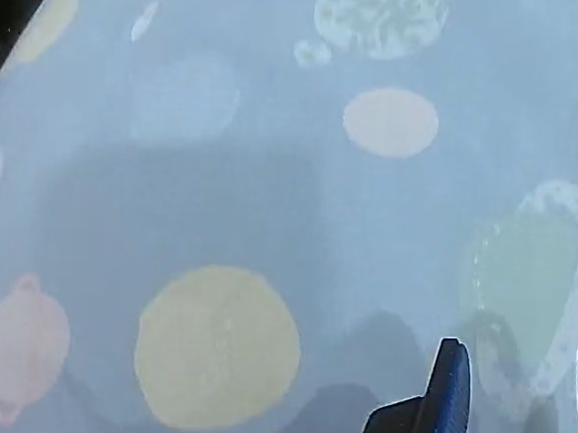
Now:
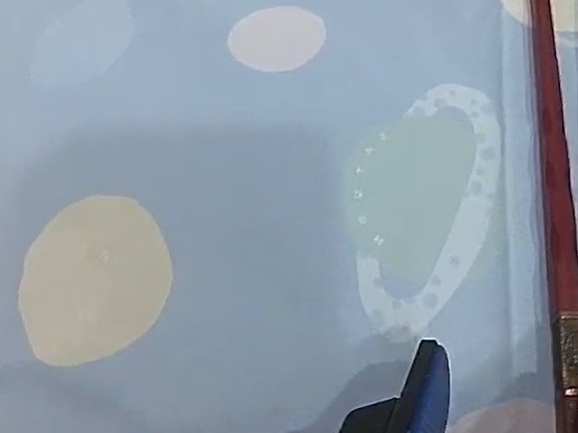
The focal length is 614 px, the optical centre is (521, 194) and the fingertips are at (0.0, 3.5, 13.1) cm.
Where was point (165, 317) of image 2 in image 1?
[292, 391]
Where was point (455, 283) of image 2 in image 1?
[564, 369]
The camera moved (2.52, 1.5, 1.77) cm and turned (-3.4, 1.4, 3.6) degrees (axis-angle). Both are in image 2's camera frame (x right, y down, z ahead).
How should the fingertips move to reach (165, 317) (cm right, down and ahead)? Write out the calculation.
In image 1: (292, 391)
Lens distortion: too large to triangulate
Depth by eye ≈ 12.3 cm
Right of the camera ≈ -8.2 cm
Down from the camera ≈ 2.8 cm
Offset = (right, down, depth) - fingertips = (-8.2, 2.8, 12.3) - (0.0, 3.5, 13.1) = (-8.2, -0.7, -0.8) cm
Would the fingertips close on that exact spot? no
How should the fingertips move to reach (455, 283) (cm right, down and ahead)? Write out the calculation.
In image 1: (564, 369)
Lens distortion: small
With the camera's turn undone = (564, 369) rotated by (3.4, -1.4, -3.6) degrees = (558, 327)
Disparity in x = 558 - 455 = 103 px
Pixels from centre = 558 - 521 = 37 px
Depth = (focal length × move right - pixels from centre × move ahead) / disparity = (614 × 2.52 - 37 × 1.77) / 103 = (1547.28 - 65.49) / 103 = 1481.79 / 103 = 14.4 cm
Right of the camera = (x - centre x) × depth / focal length = (455 - 521) × 14.4 / 614 = -1.5 cm
Down from the camera = (y - centre y) × depth / focal length = (283 - 194) × 14.4 / 614 = 2.1 cm
Offset = (right, down, depth) - fingertips = (-1.5, 2.1, 14.4) - (0.0, 3.5, 13.1) = (-1.5, -1.4, 1.3) cm
Would the fingertips close on that exact spot? no
